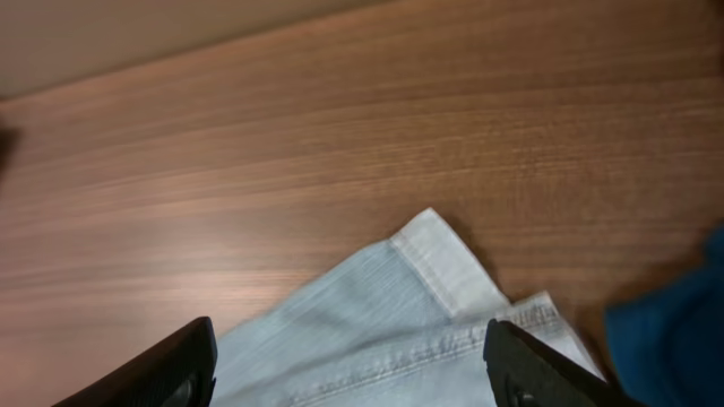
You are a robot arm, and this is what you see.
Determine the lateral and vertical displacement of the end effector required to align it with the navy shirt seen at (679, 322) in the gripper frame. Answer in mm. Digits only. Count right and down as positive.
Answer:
[159, 58]
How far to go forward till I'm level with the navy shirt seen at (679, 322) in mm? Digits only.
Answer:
69
